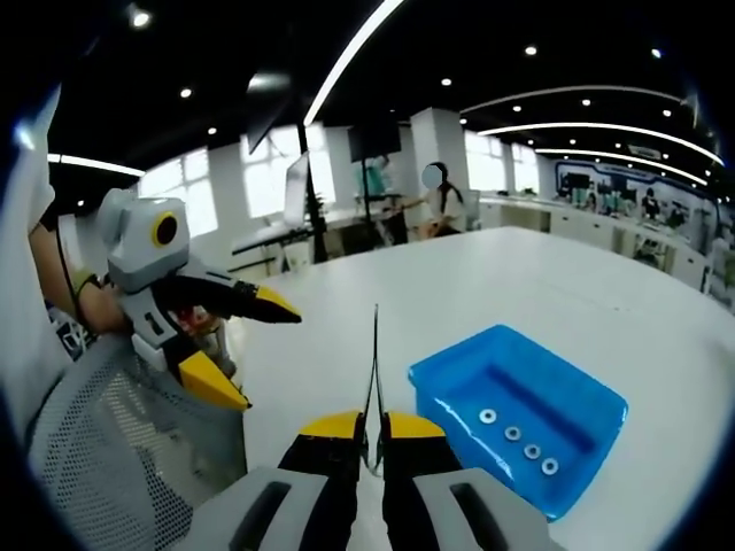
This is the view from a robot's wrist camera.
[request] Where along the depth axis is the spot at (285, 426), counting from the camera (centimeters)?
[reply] 20.4
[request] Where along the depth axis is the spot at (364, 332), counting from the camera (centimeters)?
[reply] 35.0
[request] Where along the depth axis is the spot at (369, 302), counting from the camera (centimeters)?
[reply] 44.1
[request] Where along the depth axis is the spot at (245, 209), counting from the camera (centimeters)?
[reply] 360.1
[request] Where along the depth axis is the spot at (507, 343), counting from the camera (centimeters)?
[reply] 21.8
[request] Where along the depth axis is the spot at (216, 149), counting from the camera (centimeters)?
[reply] 301.6
